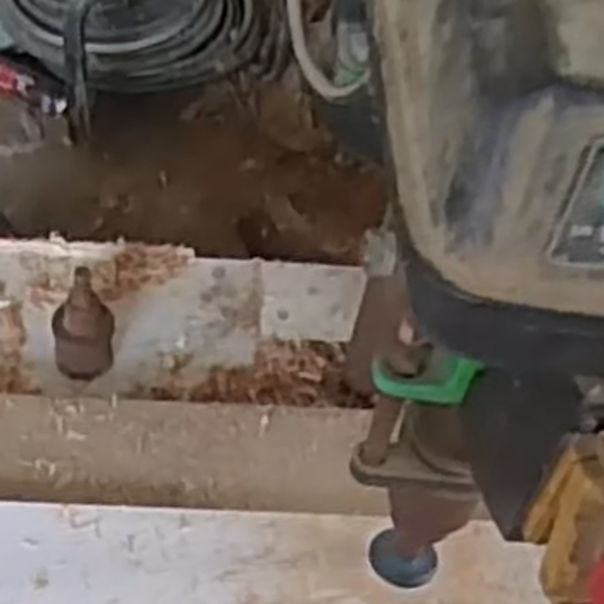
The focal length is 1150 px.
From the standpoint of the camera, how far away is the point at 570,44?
29.7 cm

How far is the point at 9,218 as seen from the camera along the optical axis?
1.021 meters

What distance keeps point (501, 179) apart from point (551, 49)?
1.33 inches

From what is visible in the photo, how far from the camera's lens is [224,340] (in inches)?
27.15

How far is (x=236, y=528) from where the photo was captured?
1.921 ft

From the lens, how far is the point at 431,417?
495 millimetres

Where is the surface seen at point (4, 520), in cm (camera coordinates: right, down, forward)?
(-15.1, 11.1, 57.0)

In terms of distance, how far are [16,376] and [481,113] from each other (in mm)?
427

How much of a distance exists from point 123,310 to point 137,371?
44 millimetres

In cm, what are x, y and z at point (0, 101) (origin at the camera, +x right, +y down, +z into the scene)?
(-29.1, -19.3, 109.9)

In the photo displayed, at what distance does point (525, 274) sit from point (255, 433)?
0.350 m

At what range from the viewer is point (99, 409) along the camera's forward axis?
2.055 ft

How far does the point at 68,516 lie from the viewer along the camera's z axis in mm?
577

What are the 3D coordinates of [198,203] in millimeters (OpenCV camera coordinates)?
(-97, -90, 1060)

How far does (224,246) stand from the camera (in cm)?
104.4

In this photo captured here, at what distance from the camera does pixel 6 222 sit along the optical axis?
1020mm
